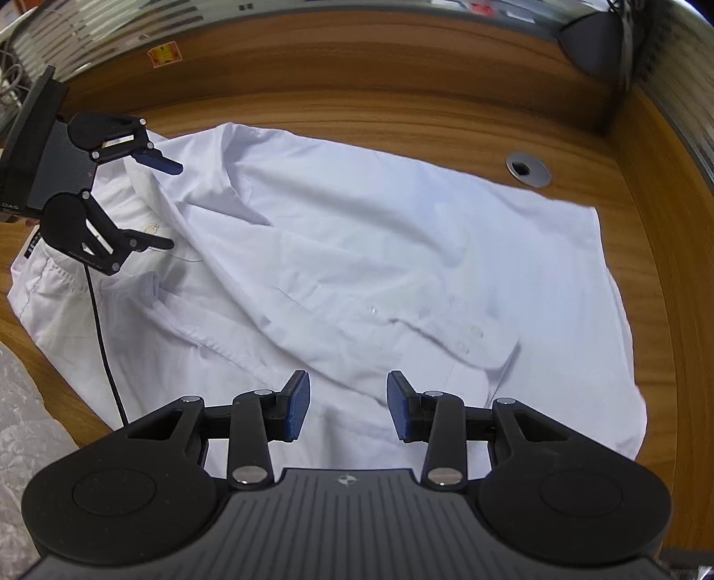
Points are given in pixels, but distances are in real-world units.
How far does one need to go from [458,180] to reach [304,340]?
196 mm

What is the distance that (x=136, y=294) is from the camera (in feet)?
0.85

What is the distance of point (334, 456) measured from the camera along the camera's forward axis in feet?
0.65

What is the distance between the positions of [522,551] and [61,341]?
1.235 ft

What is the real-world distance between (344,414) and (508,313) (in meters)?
0.14

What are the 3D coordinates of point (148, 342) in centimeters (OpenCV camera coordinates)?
(-16.5, 3.0, 24.1)

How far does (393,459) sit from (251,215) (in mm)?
224

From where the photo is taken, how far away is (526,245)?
0.816ft

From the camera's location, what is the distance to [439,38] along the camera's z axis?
0.938ft

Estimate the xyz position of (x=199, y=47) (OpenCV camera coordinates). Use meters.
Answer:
(-0.197, -0.338, 0.310)

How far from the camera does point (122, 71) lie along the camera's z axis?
0.33 metres

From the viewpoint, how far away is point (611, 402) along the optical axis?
0.19 metres

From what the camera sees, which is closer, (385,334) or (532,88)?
(385,334)

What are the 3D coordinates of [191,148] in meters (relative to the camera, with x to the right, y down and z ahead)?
(-0.176, -0.175, 0.315)

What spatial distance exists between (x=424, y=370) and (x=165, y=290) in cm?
22.0

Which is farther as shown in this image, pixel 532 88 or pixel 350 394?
pixel 532 88

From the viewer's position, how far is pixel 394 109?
0.36 metres

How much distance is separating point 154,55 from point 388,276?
1.492 feet

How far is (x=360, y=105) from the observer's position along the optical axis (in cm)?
37.0

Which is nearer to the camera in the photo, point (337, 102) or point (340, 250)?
point (340, 250)

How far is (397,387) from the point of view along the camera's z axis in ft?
0.33
